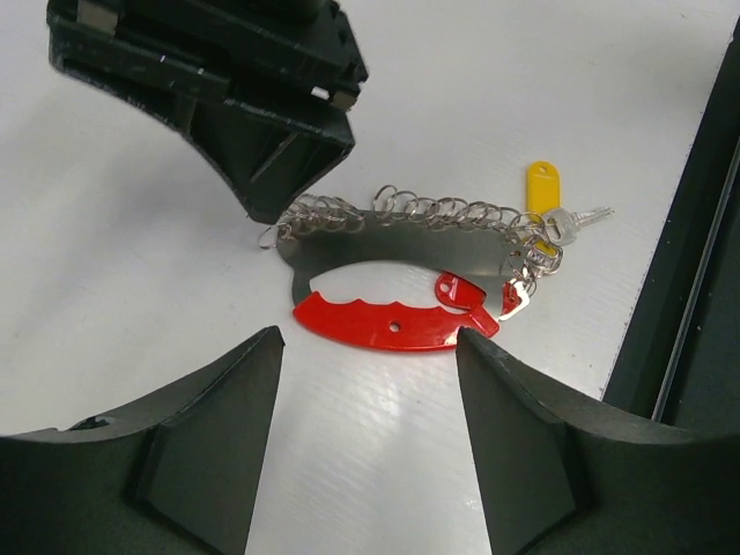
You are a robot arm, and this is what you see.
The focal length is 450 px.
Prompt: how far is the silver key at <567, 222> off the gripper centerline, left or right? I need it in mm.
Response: right 133 millimetres

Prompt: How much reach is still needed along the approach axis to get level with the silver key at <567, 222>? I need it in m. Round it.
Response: roughly 0.13 metres

